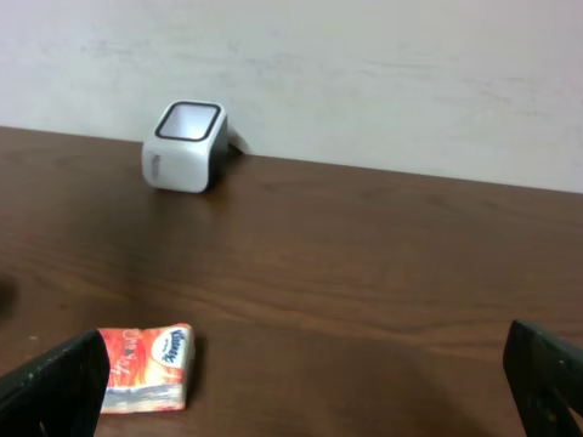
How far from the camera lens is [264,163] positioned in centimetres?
59.6

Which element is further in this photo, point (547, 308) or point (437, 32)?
point (437, 32)

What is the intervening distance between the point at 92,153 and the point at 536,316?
61.3 cm

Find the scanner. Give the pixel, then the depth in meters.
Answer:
[185,130], 0.498 meters

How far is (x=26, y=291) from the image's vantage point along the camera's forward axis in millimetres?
346

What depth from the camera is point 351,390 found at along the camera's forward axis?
0.894 feet

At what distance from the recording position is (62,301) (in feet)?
1.107

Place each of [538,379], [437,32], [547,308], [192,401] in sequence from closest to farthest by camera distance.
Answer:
1. [538,379]
2. [192,401]
3. [547,308]
4. [437,32]

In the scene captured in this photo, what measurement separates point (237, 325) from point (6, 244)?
26.7cm

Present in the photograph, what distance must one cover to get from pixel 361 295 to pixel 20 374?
12.15 inches

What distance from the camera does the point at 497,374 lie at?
28.6cm

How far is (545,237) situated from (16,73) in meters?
0.806

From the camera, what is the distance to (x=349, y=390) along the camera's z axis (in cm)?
27.2

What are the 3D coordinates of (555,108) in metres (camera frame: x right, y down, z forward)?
(0.348, -0.145, 0.507)

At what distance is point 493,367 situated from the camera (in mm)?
291

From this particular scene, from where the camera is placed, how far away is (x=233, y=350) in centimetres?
30.0

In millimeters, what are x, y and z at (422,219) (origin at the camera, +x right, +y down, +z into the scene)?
(158, 1, 474)

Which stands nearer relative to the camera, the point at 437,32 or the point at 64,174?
the point at 437,32
